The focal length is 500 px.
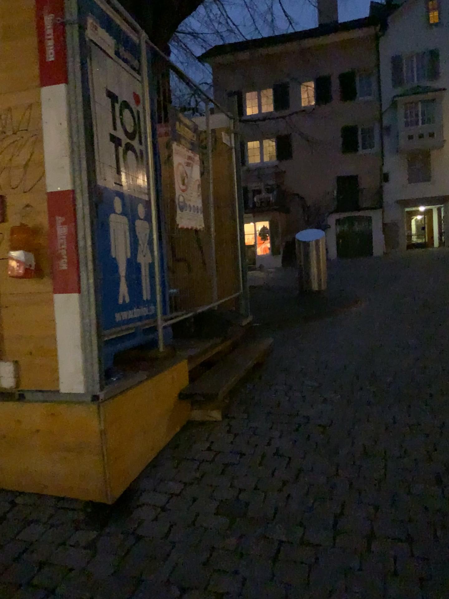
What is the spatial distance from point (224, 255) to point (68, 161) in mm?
2712

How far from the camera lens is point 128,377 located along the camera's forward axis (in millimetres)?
2805

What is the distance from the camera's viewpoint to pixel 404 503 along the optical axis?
7.78 ft

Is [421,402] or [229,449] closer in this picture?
[229,449]

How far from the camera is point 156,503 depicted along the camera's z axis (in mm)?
2439

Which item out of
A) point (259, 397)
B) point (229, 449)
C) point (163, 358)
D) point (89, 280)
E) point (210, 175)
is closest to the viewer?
point (89, 280)

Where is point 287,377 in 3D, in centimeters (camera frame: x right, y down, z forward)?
(56, 73, 430)

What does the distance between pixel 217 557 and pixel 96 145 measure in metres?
2.06

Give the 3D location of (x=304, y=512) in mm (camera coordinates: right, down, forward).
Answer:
(379, 1034, 2336)

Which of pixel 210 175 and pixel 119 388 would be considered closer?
pixel 119 388

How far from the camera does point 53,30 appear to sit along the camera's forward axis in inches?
94.0

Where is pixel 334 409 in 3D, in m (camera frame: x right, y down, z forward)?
(0.79, 0.83, 3.53)

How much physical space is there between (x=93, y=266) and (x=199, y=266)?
1.78 metres

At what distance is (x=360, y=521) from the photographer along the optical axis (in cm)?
225

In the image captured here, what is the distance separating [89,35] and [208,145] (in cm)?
176

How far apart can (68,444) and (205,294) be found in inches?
81.3

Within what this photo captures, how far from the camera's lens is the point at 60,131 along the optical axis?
7.87 feet

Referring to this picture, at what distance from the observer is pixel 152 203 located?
10.7 ft

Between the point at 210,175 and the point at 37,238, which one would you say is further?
the point at 210,175

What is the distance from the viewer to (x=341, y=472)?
8.75ft

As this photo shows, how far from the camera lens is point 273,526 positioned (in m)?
2.23

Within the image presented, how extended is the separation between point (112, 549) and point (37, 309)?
1.20m

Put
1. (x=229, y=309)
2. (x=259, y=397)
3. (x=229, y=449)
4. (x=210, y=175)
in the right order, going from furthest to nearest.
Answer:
(x=229, y=309) → (x=210, y=175) → (x=259, y=397) → (x=229, y=449)
